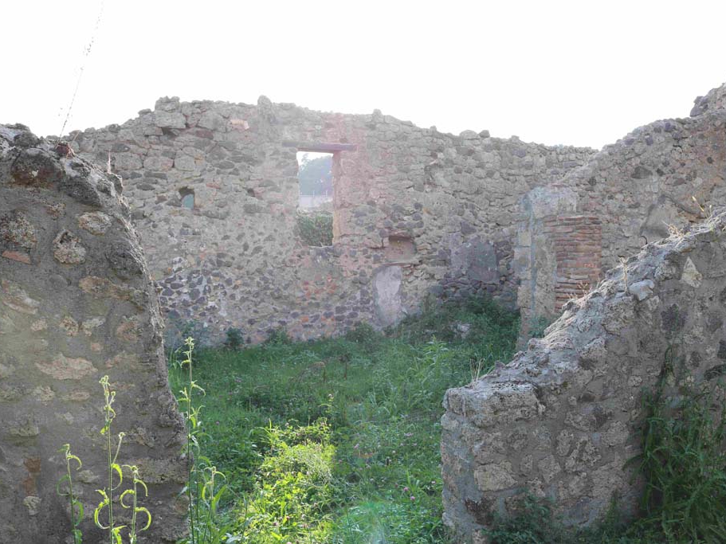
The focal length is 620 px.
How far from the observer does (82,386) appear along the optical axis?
2.59 meters

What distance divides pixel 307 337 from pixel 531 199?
12.5ft

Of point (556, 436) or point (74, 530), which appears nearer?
point (74, 530)

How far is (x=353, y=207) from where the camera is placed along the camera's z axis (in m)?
9.80

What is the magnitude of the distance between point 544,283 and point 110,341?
614 cm

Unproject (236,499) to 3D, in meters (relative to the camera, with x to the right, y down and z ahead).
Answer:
(-0.82, 1.47, 4.02)

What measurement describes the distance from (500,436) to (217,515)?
172 centimetres

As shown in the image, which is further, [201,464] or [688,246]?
[201,464]

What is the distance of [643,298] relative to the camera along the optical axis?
10.9 feet

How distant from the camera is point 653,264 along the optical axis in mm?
3419

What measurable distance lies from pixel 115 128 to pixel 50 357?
665 centimetres

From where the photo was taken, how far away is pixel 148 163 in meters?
8.58

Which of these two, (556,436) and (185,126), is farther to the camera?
(185,126)

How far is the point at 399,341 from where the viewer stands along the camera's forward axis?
914cm

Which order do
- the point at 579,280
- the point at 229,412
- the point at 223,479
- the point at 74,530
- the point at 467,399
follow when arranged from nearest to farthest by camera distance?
the point at 74,530, the point at 467,399, the point at 223,479, the point at 229,412, the point at 579,280

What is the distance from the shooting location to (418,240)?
33.6 feet

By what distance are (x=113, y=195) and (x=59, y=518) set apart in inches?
54.7

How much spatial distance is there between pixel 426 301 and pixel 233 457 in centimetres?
575

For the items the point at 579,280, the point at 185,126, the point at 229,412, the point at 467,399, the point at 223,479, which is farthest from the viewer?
the point at 185,126

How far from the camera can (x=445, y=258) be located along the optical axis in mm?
10430

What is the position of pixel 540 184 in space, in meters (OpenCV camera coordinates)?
(3.16, -1.56, 11.11)

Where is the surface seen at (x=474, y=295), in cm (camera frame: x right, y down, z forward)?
(188, 39, 1053)

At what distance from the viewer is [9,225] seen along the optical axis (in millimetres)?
2548
